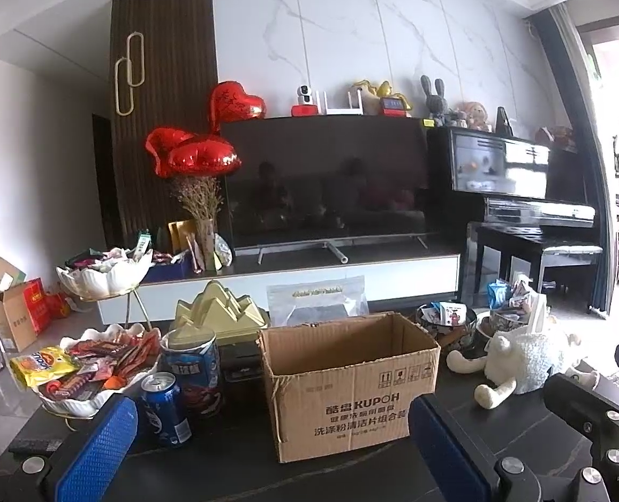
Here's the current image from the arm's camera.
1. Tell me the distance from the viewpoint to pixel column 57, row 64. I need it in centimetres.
204.8 centimetres
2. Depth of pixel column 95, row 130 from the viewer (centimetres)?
323.4 centimetres
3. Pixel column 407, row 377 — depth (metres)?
0.395 metres
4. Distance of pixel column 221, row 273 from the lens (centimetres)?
157.6 centimetres
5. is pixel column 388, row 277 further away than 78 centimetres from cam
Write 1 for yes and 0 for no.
1
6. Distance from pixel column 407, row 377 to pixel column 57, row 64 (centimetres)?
356.6 centimetres
